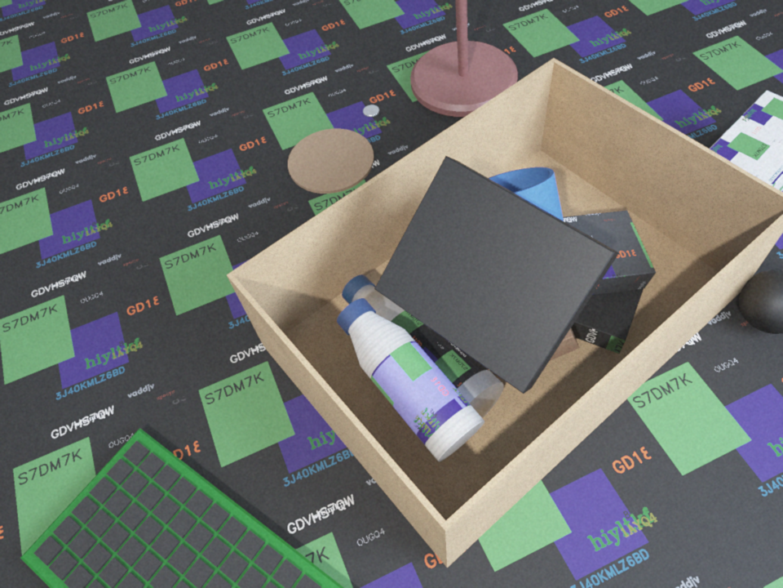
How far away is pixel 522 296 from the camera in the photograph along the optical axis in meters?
0.45

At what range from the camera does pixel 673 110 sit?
73.8 centimetres

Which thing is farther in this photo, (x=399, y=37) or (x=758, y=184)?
(x=399, y=37)

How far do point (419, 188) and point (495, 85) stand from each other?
0.776 feet

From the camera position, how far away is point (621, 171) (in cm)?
63.4

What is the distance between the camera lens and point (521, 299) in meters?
0.45

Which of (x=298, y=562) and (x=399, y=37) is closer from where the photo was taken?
(x=298, y=562)

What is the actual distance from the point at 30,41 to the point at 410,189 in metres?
0.69

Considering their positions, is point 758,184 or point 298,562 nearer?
point 298,562

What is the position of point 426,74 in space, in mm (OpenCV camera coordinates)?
(44, -270, 782)

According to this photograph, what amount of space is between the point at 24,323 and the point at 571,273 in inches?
21.40

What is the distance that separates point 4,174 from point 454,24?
1.988ft

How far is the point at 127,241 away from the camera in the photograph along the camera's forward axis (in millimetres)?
697

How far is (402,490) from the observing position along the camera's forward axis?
0.43 metres

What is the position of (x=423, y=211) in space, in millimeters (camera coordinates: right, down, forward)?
(24, -63, 482)

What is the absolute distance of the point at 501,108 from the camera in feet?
2.00

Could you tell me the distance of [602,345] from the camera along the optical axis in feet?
1.88
